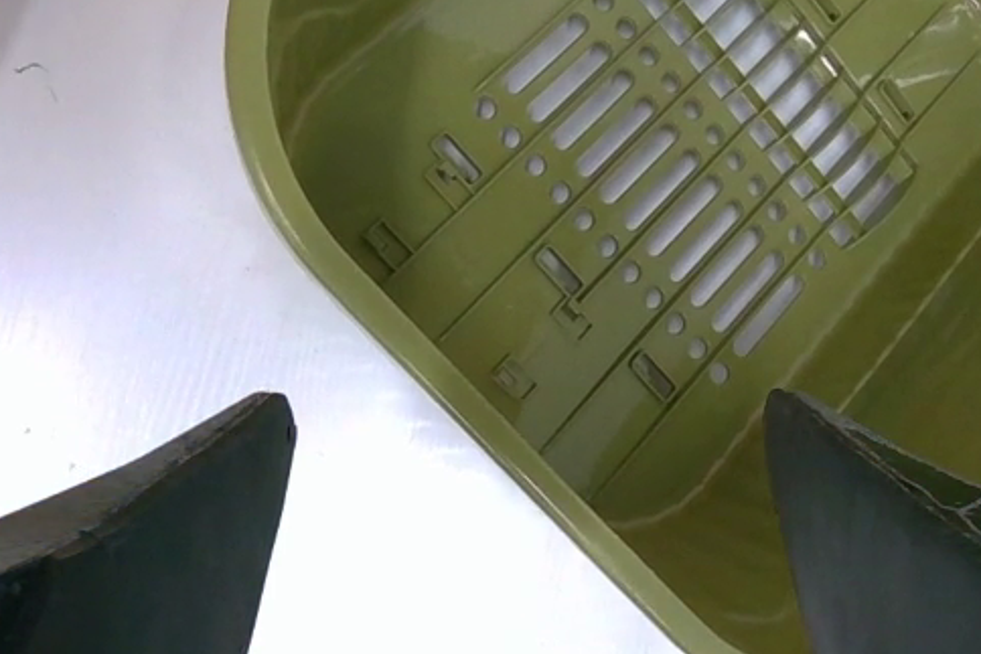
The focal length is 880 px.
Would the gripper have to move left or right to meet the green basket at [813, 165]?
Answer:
right
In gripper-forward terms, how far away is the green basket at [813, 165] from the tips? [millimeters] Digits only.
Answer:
240
